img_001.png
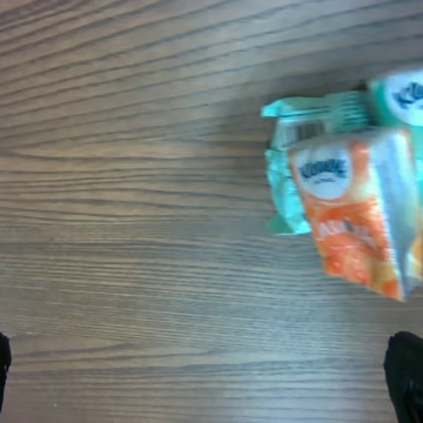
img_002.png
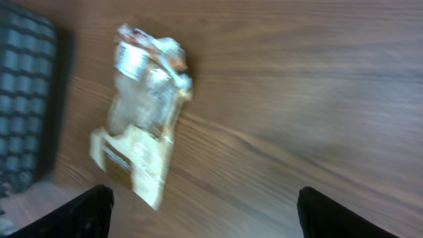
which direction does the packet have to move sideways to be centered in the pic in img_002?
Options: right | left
right
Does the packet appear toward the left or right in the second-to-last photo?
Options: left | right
right
